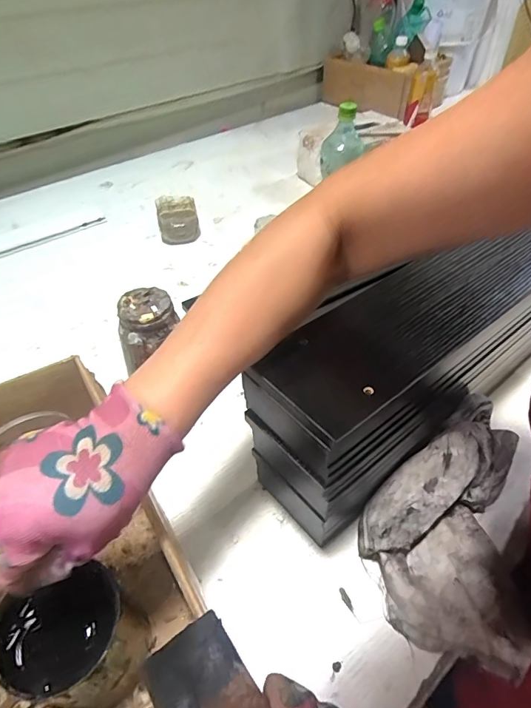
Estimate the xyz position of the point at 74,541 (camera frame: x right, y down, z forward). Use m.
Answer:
(-0.107, 0.105, 0.228)

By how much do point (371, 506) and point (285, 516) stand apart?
0.292ft

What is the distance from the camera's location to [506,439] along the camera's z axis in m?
0.443

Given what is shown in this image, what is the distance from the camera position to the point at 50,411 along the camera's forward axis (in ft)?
1.407

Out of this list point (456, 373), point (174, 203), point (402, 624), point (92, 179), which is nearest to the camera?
point (402, 624)

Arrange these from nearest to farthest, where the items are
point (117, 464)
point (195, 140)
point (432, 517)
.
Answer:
point (117, 464) < point (432, 517) < point (195, 140)

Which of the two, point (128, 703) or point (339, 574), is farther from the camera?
point (339, 574)

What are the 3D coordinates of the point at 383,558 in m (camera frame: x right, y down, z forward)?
(0.107, 0.186, 0.376)

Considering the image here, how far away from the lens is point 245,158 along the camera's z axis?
3.902ft

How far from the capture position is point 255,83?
139.2cm

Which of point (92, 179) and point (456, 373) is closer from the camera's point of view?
point (456, 373)

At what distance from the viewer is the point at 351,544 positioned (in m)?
0.409

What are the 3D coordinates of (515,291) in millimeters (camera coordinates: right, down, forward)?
(244, -60, 422)

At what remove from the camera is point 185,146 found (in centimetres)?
127.5

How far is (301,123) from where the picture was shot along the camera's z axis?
1340 millimetres

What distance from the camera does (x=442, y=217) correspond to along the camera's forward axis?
0.269 m

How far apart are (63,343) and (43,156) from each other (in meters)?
0.693

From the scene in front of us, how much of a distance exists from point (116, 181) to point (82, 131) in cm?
14.9

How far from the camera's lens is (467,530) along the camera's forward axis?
0.412m

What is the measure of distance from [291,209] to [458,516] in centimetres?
34.0

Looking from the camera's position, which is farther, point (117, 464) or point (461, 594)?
point (461, 594)

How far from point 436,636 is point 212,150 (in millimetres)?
1258
